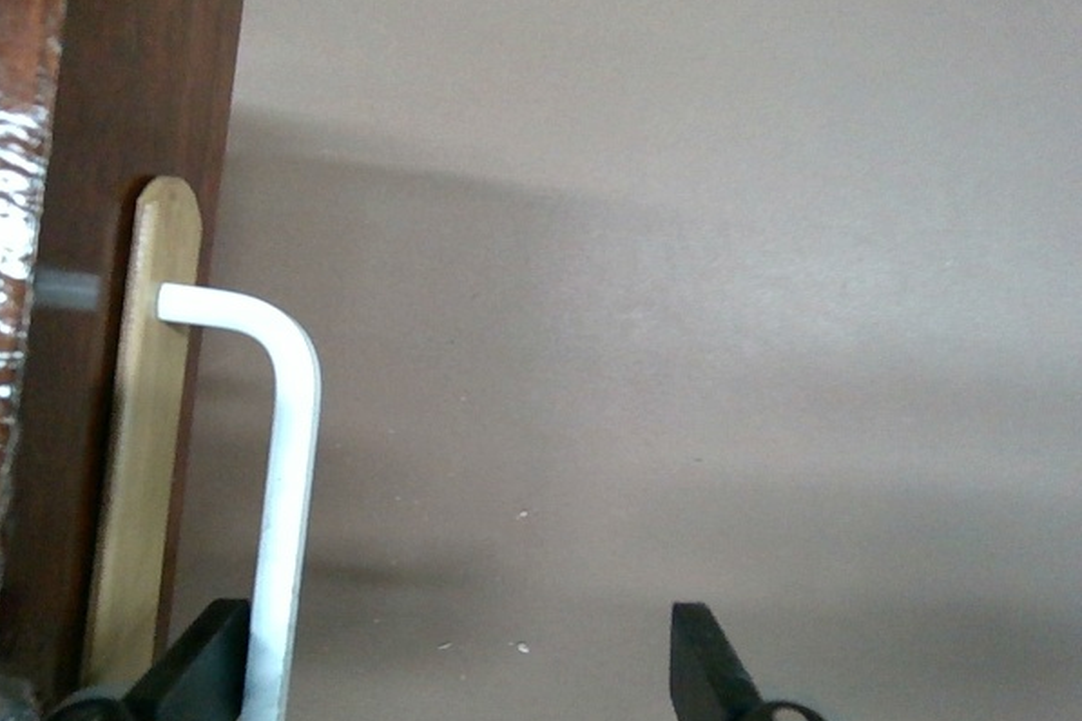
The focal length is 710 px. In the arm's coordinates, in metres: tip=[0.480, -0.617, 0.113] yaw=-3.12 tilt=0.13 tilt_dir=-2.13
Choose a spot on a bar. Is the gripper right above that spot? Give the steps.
Bar: at (276, 547)
Where the gripper would land: (462, 533)
Error right in the picture ~ -0.035 m
Error up in the picture ~ 0.030 m
Picture right, in the arm's axes = (cos(yaw), sin(yaw)) = (cos(-3.12), sin(-3.12)) = (-1.000, -0.022)
Picture up, in the arm's axes = (-sin(yaw), cos(yaw)) = (0.022, -1.000)
Move = error right * picture right + error up * picture up = -0.035 * (-1.000, -0.022) + 0.030 * (0.022, -1.000) = (0.036, -0.029) m
Target = tip + move = (0.480, -0.617) + (0.036, -0.029) = (0.516, -0.646) m
Distance to move = sqrt(0.036**2 + (-0.029)**2) = 0.046 m
Lined up (within 0.02 m)? 0.046 >= 0.02, so no
